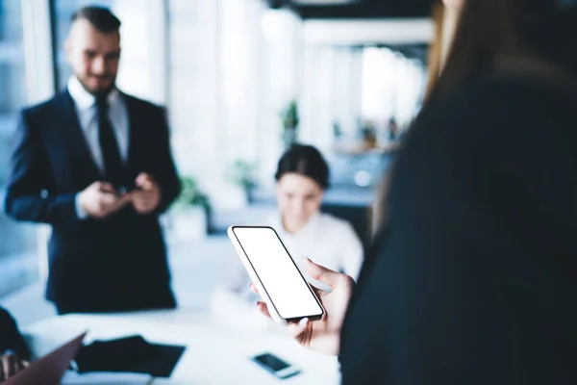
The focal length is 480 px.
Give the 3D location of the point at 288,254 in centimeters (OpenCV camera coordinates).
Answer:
(0, 13, 104)

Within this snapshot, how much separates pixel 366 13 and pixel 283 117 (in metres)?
4.50

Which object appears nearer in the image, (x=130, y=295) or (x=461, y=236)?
(x=461, y=236)

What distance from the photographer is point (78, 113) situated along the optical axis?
198cm

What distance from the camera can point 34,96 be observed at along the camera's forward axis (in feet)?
11.2

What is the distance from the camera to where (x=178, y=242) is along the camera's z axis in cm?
560

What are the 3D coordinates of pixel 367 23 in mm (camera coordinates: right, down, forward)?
(1902, -4046, 11617)

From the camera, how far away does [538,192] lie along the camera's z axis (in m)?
0.39

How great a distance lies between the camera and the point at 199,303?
3771mm

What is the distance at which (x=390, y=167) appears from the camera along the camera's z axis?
17.7 inches

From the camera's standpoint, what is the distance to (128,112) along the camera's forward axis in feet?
6.80

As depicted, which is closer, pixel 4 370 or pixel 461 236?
pixel 461 236

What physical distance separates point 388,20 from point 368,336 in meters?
12.0

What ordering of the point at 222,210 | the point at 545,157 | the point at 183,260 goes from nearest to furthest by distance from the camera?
the point at 545,157, the point at 183,260, the point at 222,210

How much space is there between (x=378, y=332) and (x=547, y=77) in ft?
0.89

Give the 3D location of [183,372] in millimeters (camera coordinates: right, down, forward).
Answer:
(-281, 478, 1291)

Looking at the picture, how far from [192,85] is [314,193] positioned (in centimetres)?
443

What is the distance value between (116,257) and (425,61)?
17.1m

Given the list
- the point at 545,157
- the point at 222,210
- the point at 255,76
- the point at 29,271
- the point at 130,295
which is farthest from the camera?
the point at 255,76

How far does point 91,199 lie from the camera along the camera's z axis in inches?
65.2

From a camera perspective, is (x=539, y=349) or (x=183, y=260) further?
(x=183, y=260)

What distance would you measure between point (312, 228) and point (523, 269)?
5.97ft

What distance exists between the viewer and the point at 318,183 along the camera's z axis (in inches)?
89.6
